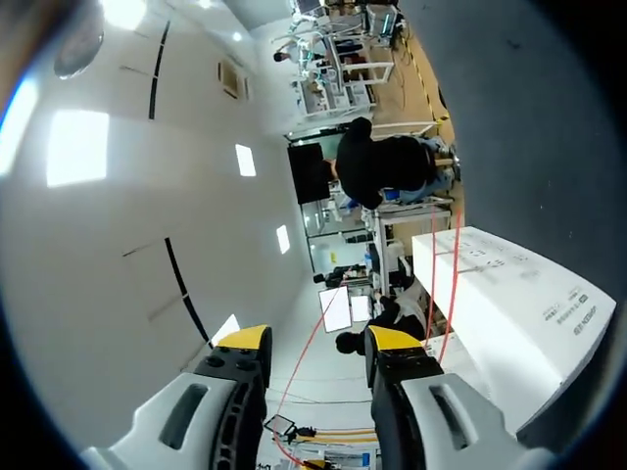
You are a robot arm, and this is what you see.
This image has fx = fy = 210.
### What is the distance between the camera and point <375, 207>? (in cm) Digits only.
153

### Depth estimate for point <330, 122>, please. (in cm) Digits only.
421

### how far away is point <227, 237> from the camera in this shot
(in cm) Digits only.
269

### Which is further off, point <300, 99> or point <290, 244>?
point <290, 244>

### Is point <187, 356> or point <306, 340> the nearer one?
point <187, 356>

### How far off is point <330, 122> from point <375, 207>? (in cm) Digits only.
362

